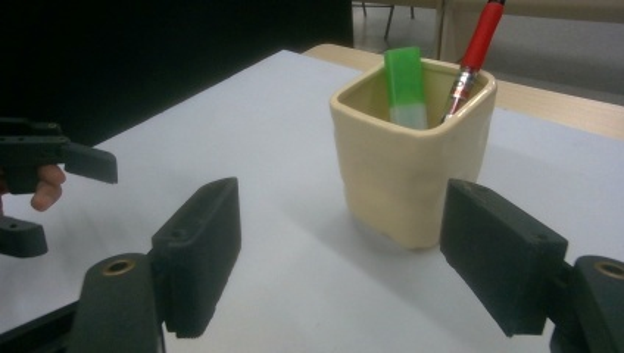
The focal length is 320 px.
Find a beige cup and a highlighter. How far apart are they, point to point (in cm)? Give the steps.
Beige cup: at (399, 161), depth ≈ 18.3 cm
Highlighter: at (402, 59), depth ≈ 21.6 cm
Offset in the image plane ≈ 7.1 cm
Depth offset = 21.6 − 18.3 = 3.3 cm
Distance = √(offset in the image plane² + depth offset²) = √(7.1² + 3.3²) = 7.8 cm
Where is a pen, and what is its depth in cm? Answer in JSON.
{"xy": [473, 59], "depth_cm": 19.6}
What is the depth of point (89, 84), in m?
0.76
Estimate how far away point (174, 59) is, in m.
0.89
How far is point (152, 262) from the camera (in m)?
0.07
